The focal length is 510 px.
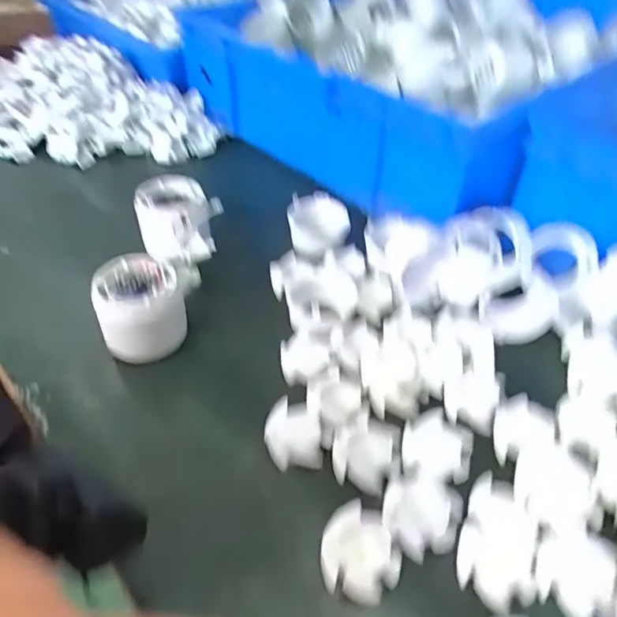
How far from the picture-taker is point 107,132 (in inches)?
22.45

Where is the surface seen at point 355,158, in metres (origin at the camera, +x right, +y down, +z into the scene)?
(0.085, -0.272, 0.927)

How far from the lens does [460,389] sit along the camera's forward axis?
346 millimetres

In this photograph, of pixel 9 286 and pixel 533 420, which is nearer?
pixel 533 420

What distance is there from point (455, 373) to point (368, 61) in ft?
1.526

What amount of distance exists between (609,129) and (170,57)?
0.517 metres

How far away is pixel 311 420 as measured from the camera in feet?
1.057

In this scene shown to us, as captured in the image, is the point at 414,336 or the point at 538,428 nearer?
the point at 538,428

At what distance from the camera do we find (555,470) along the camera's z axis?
0.296 meters

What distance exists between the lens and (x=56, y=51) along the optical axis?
627 millimetres

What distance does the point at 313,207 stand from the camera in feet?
1.576

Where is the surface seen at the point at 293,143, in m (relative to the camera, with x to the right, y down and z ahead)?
(-0.025, -0.268, 0.832)

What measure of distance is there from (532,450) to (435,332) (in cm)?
11.1

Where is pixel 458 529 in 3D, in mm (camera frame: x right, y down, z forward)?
(81, 119, 276)

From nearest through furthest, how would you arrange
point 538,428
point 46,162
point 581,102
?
1. point 538,428
2. point 581,102
3. point 46,162

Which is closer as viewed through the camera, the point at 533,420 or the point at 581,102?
the point at 533,420

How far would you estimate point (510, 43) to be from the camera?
791 mm

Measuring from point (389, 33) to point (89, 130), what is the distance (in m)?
0.425

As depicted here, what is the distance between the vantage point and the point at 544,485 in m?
0.289

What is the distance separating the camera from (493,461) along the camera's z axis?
1.025ft

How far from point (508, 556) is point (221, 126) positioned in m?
0.538

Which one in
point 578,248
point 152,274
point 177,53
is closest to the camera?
point 152,274

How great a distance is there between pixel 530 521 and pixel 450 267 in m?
0.193
